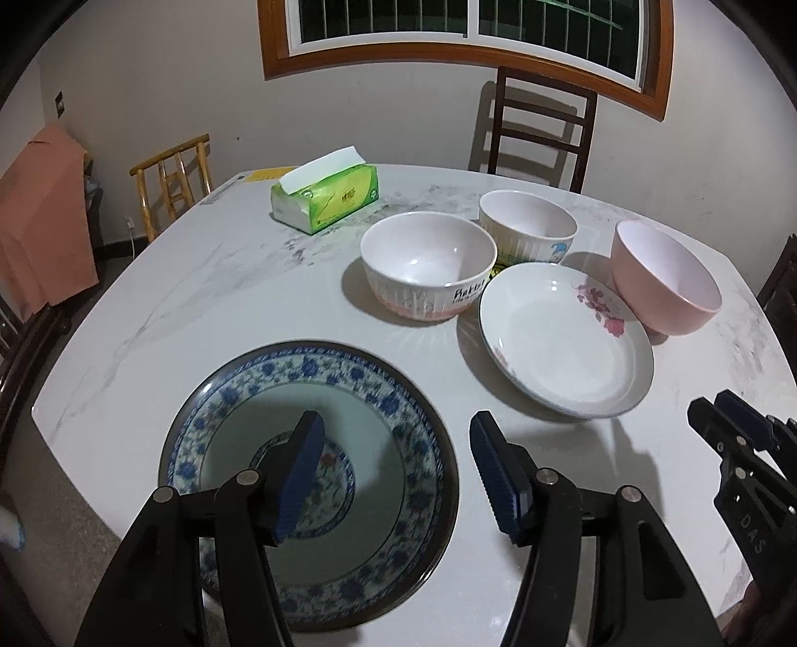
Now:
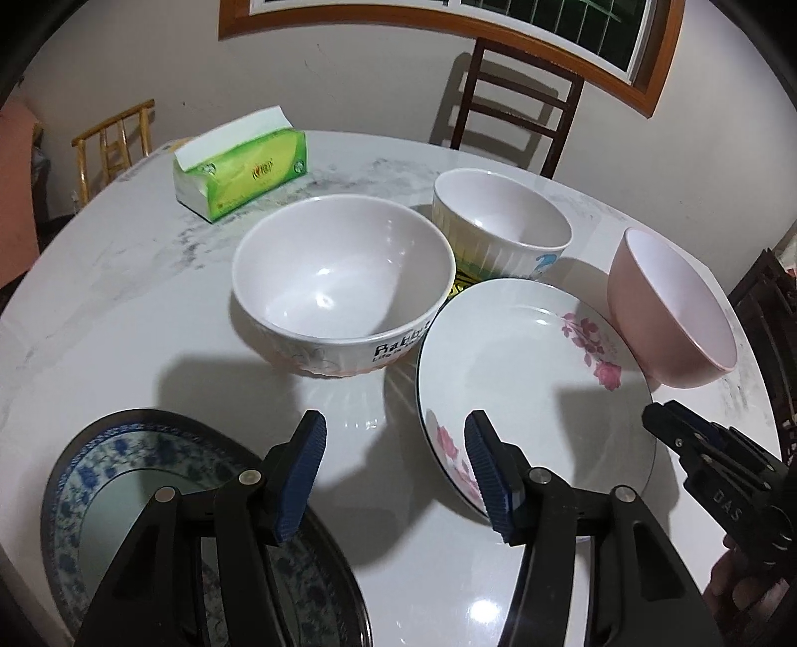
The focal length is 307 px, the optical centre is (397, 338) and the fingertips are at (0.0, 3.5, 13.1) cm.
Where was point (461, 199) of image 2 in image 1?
[500, 212]
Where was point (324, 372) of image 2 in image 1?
[421, 313]
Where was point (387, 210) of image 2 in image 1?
[451, 221]
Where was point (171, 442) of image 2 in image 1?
[315, 360]
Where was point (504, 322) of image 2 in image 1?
[533, 292]
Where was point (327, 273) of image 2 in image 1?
[415, 263]
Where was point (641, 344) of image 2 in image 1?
[635, 301]
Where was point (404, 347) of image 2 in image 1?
[471, 295]
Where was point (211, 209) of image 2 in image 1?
[312, 224]
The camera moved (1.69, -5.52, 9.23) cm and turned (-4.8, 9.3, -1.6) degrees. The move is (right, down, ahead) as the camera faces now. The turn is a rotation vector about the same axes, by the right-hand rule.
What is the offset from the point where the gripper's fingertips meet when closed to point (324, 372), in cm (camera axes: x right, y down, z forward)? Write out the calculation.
Same point in image 1: (421, 313)
Lens distortion: small
Without the rotation = (421, 313) rotated by (4.8, -9.3, 1.6) degrees = (372, 287)
Shift in y = 287 − 372 = -85 px
Pixels from centre = 287 − 338 = -51 px
Depth = (focal length × move down − pixels from centre × move ahead) ÷ shift = (307 × (-5.52) − (-51) × 9.23) ÷ (-85) = (-1694.64 − (-470.73)) ÷ (-85) = -1223.91 ÷ (-85) = 14.4 cm
Right of the camera = (x − centre x) × depth ÷ focal length = (324 − 397) × 14.4 ÷ 307 = -3.4 cm
Down from the camera = (y − centre y) × depth ÷ focal length = (372 − 338) × 14.4 ÷ 307 = 1.6 cm
Offset = (right, down, depth) − fingertips = (-3.4, 1.6, 14.4) − (0.0, 3.5, 13.1) = (-3.4, -1.9, 1.3) cm
Between the fingers? no
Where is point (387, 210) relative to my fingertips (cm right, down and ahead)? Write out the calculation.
Same point in image 1: (451, 221)
Lens distortion: too large to triangulate
Depth by eye ≈ 18.1 cm
Right of the camera ≈ -0.6 cm
Down from the camera ≈ -8.0 cm
Offset = (right, down, depth) − fingertips = (-0.6, -8.0, 18.1) − (0.0, 3.5, 13.1) = (-0.6, -11.5, 5.0) cm
Between the fingers? no
